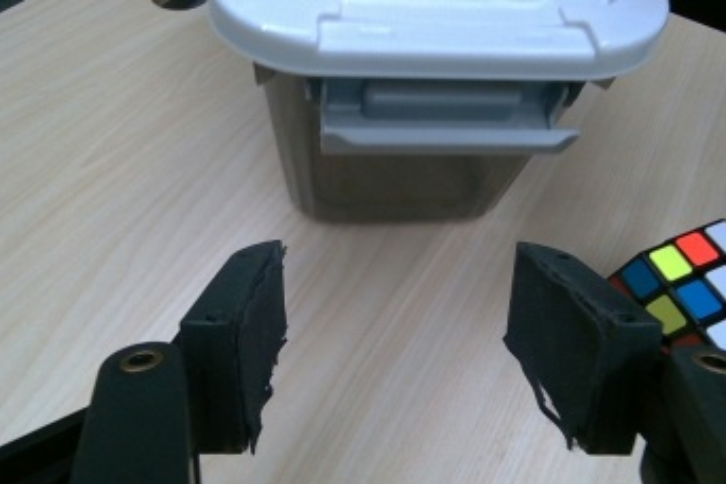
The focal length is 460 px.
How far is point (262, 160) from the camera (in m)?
0.29
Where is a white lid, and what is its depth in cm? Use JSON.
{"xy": [485, 39], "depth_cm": 15.1}
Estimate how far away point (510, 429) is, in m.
0.22
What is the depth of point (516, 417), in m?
0.22
